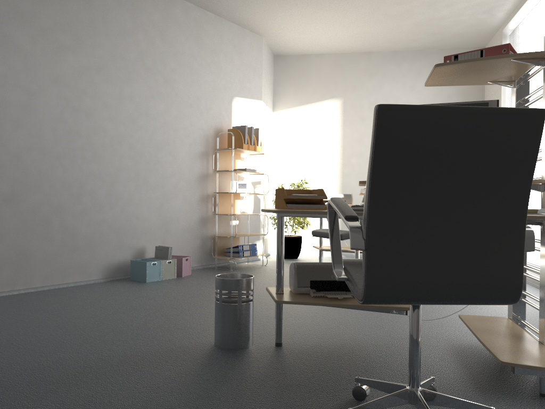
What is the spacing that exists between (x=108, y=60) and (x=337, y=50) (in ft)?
11.6

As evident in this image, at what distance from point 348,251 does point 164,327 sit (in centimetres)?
263

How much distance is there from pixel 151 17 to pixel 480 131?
433cm

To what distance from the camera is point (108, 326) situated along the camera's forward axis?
9.38ft

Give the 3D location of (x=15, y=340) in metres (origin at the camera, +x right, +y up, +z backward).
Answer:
(-1.39, -0.73, -2.55)

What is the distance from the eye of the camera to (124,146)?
463 cm

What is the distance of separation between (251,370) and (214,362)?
204 millimetres

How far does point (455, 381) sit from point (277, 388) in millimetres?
785

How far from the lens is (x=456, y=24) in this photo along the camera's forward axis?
5794 millimetres

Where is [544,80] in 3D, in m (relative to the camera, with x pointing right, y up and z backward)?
(1.27, 0.58, -2.20)

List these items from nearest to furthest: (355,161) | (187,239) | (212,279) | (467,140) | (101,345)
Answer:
(467,140)
(101,345)
(212,279)
(187,239)
(355,161)

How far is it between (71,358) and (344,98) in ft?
18.3

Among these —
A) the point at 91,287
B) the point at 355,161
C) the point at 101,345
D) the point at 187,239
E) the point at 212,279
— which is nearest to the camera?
the point at 101,345

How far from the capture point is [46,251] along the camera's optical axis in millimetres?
4021

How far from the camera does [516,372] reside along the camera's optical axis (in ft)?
6.27

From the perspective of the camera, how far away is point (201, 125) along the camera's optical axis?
5458mm

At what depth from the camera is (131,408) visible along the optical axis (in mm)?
1733

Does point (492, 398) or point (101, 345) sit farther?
point (101, 345)

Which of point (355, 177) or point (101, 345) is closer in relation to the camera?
point (101, 345)

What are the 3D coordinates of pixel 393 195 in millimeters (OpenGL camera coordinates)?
(355, 27, -1383)

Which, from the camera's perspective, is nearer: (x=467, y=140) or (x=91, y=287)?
(x=467, y=140)

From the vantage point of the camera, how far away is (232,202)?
5348mm

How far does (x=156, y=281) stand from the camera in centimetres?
451
